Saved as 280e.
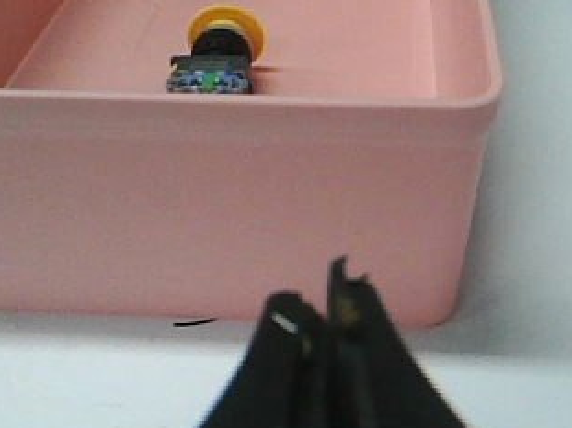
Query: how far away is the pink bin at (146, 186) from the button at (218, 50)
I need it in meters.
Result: 0.151
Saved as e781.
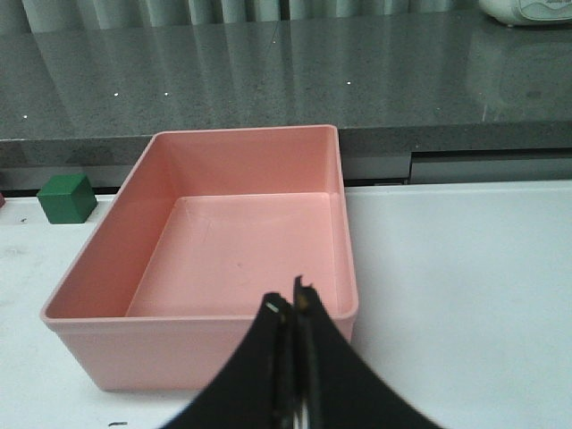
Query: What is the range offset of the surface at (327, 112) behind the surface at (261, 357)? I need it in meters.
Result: 0.551
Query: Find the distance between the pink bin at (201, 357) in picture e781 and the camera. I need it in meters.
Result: 0.352
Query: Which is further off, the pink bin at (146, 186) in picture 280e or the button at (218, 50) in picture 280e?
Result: button
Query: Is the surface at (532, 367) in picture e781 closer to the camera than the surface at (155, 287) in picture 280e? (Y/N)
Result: N.
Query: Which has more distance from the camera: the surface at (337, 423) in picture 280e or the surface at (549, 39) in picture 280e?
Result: surface at (549, 39) in picture 280e
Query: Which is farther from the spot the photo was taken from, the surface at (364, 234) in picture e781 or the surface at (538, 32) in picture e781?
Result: surface at (538, 32) in picture e781
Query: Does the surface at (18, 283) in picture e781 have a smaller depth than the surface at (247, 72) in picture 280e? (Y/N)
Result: N.
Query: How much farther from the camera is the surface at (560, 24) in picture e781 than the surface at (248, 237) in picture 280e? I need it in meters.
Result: 0.595
